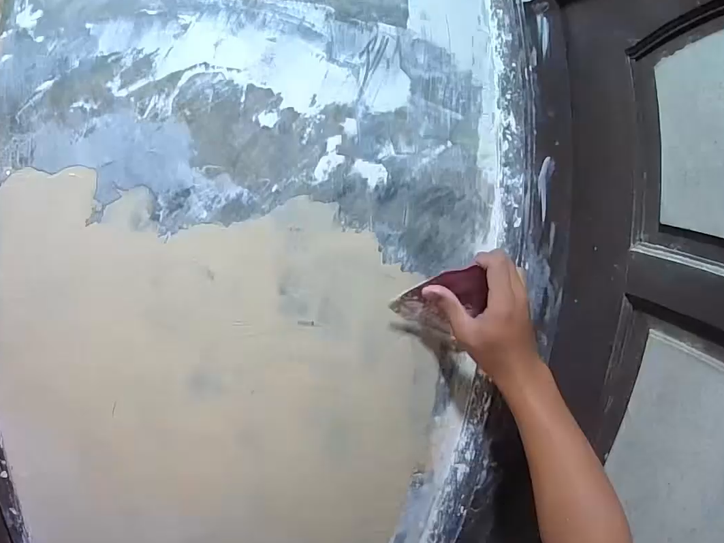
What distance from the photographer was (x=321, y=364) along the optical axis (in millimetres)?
445

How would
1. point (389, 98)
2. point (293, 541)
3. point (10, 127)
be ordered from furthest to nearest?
point (293, 541), point (389, 98), point (10, 127)

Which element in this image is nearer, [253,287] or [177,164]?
[177,164]

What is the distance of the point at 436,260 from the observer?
47.3cm

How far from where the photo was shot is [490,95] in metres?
0.47

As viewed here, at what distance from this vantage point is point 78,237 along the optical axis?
32.8 centimetres

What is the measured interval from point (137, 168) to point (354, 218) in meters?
0.22

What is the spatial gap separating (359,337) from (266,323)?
105 mm

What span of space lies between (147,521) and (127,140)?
0.44m

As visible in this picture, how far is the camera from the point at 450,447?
1.741ft

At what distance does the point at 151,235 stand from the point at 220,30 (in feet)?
0.71

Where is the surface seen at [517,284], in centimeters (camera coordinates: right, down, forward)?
(15.6, 0.9, 39.6)

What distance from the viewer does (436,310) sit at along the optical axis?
1.470ft

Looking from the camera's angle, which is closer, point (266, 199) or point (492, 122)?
point (266, 199)

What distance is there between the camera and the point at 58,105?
301 mm

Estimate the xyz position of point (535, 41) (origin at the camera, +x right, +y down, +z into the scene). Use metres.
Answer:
(0.231, -0.279, 0.427)

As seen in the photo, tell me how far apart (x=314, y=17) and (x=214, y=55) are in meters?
0.11

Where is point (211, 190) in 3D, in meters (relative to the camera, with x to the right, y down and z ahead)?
(-0.137, -0.079, 0.371)

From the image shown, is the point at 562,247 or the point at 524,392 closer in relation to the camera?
the point at 524,392

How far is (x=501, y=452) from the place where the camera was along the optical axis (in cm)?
50.4

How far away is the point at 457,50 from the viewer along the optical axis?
44.8cm

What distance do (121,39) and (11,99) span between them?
12.6 centimetres

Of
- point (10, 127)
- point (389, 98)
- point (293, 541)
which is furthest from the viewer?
point (293, 541)
